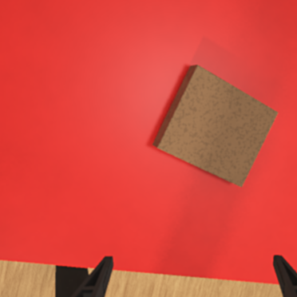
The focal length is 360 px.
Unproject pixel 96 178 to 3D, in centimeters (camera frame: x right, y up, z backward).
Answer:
(-6.1, -3.5, -43.2)

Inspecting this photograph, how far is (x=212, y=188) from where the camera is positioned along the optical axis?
1.544 feet

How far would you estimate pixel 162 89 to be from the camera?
433 millimetres

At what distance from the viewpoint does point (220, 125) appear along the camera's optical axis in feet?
1.417

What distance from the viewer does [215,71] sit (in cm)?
44.5

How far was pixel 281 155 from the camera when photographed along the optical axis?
0.488m

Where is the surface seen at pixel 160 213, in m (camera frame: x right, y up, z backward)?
(0.015, -0.083, -0.459)

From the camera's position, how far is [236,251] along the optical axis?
0.496m

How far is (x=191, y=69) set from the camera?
1.402 ft

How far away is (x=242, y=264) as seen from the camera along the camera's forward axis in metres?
0.502

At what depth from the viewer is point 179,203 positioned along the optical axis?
0.463m
